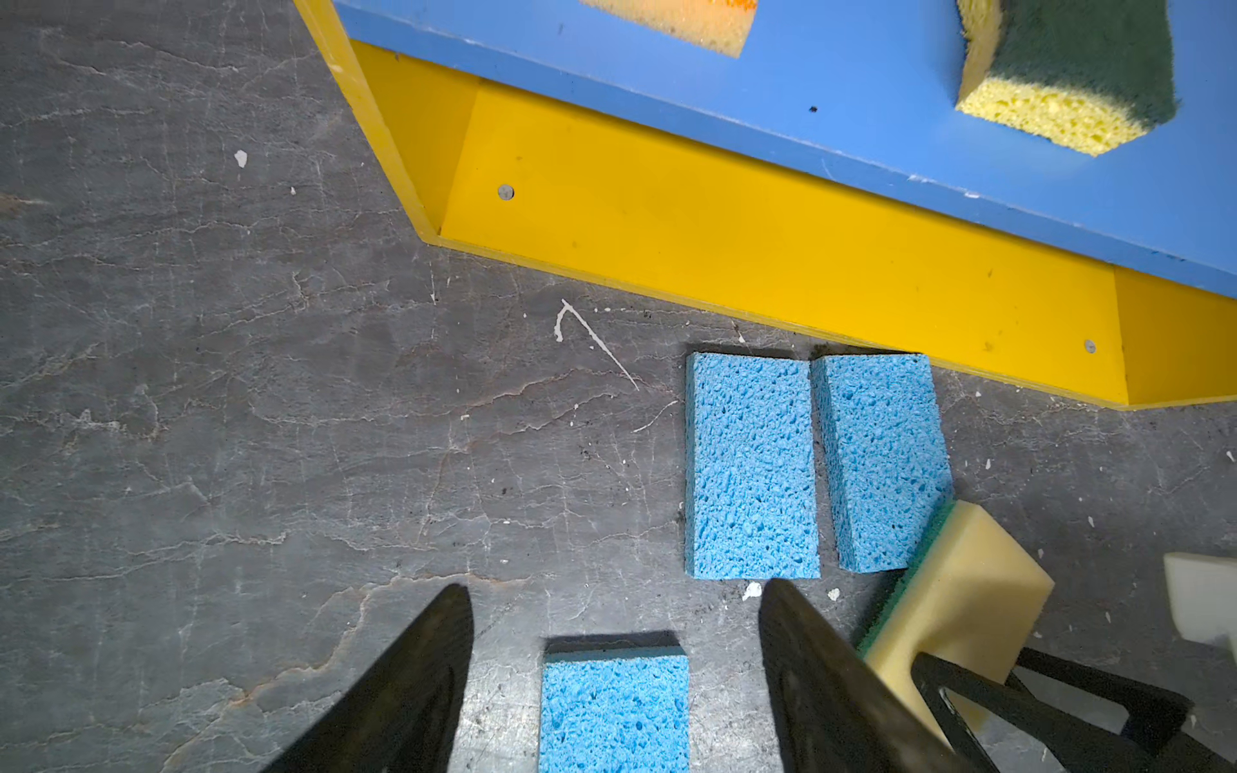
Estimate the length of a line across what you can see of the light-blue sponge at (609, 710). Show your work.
Real span ≈ 7.4 cm
Endpoints: (541, 710), (687, 710)
Span in pixels = 687 − 541 = 146 px
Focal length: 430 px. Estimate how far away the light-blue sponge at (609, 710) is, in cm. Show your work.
Distance = focal length × real span / span in pixels = 430 × 7.4 / 146 = 21.8 cm
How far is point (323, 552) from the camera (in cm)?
22.0
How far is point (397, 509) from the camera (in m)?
0.229
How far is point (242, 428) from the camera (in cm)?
22.5
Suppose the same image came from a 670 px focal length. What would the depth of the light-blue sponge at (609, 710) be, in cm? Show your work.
Distance = focal length × real span / span in pixels = 670 × 7.4 / 146 = 34.0 cm
